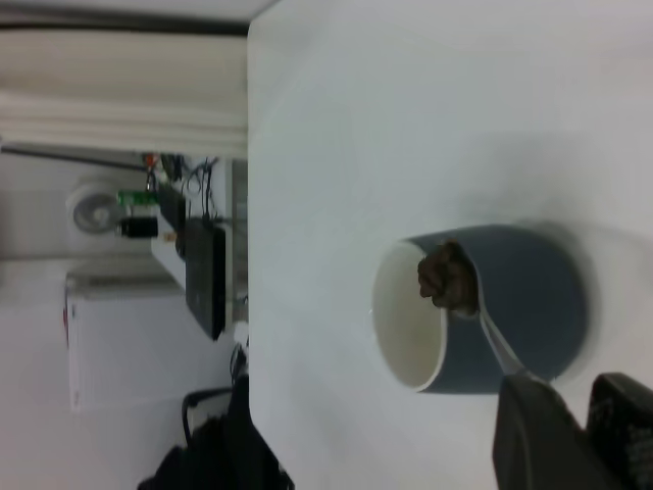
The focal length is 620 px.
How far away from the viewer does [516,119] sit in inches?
14.20

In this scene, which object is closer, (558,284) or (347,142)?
(558,284)

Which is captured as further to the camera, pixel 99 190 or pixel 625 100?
pixel 99 190

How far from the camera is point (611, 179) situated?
11.86 inches

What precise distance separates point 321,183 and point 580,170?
1.125 feet

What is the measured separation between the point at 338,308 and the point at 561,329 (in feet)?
1.06

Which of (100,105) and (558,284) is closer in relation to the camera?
(558,284)

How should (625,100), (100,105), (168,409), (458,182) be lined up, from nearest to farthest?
(625,100) < (458,182) < (100,105) < (168,409)

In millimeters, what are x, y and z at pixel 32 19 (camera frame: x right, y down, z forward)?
(-374, -299, 810)

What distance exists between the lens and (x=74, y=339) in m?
2.62

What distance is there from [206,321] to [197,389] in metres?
1.56

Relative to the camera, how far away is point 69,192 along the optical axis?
2.64m

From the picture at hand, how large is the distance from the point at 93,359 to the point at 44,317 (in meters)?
0.29

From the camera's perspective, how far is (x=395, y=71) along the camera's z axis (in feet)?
1.59

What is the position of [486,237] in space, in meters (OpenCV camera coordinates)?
(0.084, -0.007, 0.315)

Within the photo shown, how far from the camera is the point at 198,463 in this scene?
2539 mm

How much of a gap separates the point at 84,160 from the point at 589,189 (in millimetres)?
2488

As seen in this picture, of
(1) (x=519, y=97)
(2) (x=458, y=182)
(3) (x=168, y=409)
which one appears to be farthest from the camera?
(3) (x=168, y=409)

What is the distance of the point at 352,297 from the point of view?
579 mm

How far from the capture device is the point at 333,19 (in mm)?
587

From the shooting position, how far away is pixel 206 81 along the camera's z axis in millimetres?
862

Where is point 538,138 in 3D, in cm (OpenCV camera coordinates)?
(12.0, -6.2, 34.6)

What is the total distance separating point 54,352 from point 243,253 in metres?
1.77
